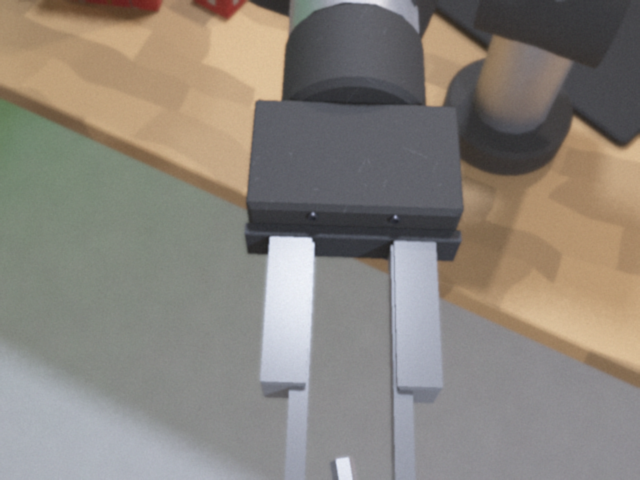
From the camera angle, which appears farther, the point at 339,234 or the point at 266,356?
the point at 339,234

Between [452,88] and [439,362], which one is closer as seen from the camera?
[439,362]

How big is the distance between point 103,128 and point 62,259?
68.9cm

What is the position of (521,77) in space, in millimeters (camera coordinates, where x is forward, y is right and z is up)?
(562, 156, 126)

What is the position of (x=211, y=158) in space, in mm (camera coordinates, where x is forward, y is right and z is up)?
(648, -97, 73)

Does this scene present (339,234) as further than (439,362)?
Yes

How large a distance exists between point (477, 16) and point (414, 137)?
0.812ft

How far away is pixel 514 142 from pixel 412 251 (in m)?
0.357

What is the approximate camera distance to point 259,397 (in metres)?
1.179

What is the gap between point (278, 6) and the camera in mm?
395

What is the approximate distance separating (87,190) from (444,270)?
92.6cm

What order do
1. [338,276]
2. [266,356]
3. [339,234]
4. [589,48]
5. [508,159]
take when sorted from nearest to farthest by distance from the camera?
[266,356] < [339,234] < [589,48] < [508,159] < [338,276]

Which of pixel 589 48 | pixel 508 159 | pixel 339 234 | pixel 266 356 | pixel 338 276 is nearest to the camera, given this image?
pixel 266 356

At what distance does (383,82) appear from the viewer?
313 millimetres

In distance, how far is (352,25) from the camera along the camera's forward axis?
325 millimetres

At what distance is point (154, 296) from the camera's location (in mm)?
1255

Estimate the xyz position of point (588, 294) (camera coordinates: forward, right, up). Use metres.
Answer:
(0.596, 0.221, -0.045)

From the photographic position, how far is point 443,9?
71.9 centimetres

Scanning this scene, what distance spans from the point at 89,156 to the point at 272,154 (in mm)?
1162

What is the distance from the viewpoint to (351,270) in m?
1.286

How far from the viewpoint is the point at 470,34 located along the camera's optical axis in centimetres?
71.1

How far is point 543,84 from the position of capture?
56.7 centimetres

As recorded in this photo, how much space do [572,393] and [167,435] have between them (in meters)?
0.663
